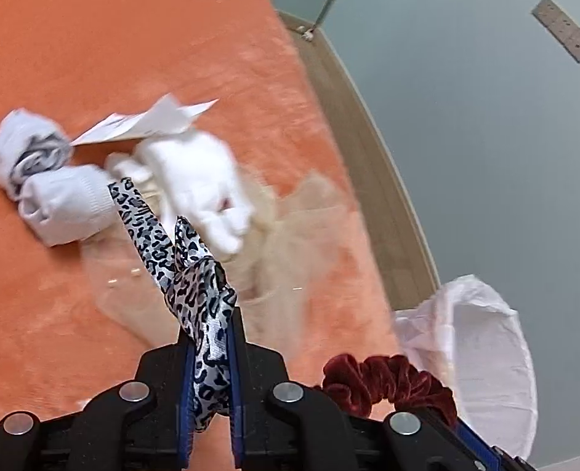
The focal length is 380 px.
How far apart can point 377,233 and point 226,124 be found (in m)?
0.990

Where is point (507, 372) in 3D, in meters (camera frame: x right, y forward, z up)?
(0.327, 0.461, -0.196)

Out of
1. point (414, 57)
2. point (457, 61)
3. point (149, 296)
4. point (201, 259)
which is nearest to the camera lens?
point (201, 259)

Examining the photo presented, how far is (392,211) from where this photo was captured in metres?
1.399

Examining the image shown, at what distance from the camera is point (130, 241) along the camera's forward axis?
0.816 feet

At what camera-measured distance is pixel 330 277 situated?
0.341m

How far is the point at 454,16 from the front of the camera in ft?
3.869

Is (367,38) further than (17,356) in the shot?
Yes

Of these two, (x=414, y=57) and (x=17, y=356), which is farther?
(x=414, y=57)

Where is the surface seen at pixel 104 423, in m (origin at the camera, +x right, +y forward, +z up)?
(-0.036, 0.063, -0.039)

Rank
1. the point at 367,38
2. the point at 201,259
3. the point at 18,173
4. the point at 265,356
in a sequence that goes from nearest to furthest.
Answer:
the point at 265,356 → the point at 201,259 → the point at 18,173 → the point at 367,38

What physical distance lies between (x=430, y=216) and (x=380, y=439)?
1.314m

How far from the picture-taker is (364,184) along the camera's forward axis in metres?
1.391

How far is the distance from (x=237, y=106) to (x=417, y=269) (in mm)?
1051

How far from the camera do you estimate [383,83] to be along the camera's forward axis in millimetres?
1511

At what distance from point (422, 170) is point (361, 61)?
25.88 inches

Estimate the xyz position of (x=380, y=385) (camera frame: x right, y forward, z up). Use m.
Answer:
(0.048, 0.177, -0.074)

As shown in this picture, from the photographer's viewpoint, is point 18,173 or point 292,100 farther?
point 292,100

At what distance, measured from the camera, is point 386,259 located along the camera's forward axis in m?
1.246

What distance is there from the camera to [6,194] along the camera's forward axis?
0.700ft

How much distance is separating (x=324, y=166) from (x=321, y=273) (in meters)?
0.202

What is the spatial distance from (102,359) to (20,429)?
163mm

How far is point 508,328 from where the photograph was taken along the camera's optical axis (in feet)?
1.534
